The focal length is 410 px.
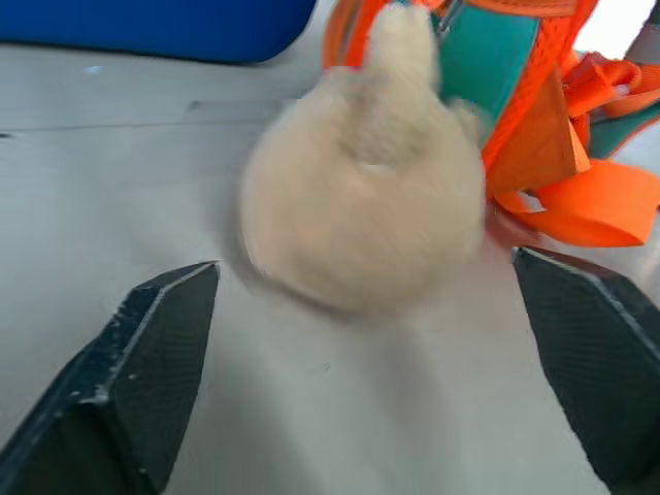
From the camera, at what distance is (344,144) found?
107mm

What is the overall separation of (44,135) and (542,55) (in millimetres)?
187

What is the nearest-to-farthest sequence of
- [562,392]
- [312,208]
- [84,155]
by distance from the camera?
[562,392] < [312,208] < [84,155]

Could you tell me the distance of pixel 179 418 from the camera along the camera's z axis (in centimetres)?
7.5

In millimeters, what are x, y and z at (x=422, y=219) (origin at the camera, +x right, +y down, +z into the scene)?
(24, -8, 107)

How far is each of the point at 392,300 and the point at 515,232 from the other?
0.126m

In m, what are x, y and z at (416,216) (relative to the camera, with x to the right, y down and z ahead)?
(0.022, -0.009, 0.107)

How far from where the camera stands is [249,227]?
0.123 meters

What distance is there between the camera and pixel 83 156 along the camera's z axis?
15.9cm

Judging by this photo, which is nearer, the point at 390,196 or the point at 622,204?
the point at 390,196

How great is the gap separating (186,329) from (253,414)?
1.56 inches

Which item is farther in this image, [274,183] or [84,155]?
[84,155]

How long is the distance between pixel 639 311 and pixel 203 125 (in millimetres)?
193

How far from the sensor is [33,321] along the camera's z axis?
0.106 m

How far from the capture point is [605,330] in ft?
0.218

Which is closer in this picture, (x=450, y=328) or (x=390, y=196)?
(x=390, y=196)

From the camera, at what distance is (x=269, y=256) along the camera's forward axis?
122 millimetres

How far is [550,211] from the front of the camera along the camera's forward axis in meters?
0.191

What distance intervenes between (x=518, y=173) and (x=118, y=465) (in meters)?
0.172

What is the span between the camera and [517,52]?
0.125 meters

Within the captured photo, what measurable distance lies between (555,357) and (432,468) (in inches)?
2.06

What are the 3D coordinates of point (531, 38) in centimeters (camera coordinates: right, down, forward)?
(6.2, -6.6, 12.6)

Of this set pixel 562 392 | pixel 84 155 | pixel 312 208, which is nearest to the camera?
pixel 562 392
